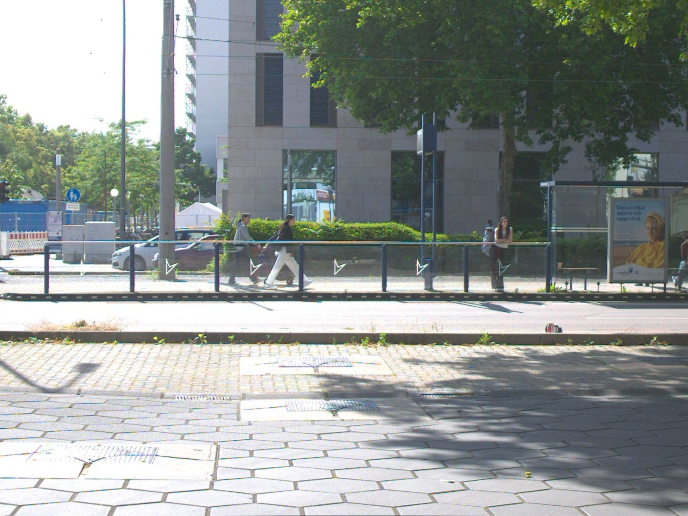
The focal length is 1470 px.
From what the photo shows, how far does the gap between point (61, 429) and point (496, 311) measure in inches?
724

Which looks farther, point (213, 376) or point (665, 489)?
point (213, 376)

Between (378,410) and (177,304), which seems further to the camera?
(177,304)

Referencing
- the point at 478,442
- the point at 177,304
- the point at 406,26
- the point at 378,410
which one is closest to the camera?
the point at 478,442

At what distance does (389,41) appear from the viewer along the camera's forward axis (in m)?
55.1

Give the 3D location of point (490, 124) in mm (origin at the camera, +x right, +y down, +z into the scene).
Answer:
(5511, -5000, 55383)

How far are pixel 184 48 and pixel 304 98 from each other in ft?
99.8

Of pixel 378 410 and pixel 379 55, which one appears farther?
pixel 379 55

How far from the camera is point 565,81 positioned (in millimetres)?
54042

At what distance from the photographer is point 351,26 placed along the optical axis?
53574mm

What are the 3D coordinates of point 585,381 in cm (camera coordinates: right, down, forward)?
(240, 122, 1465)

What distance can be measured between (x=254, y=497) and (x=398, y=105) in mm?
50575

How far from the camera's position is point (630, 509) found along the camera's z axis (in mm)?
8242

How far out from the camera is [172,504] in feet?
26.9

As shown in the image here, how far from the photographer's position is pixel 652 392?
45.2 feet

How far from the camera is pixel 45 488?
8.51 m

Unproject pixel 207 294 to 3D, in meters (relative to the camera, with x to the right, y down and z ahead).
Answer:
(-2.89, 0.77, 31.08)

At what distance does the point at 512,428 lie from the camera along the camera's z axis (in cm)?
1147

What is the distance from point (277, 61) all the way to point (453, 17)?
1473 cm

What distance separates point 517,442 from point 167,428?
2.68m

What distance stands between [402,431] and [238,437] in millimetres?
1323

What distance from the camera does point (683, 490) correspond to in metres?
8.79

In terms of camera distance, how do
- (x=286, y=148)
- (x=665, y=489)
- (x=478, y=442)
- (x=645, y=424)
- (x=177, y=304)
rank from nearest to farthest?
1. (x=665, y=489)
2. (x=478, y=442)
3. (x=645, y=424)
4. (x=177, y=304)
5. (x=286, y=148)
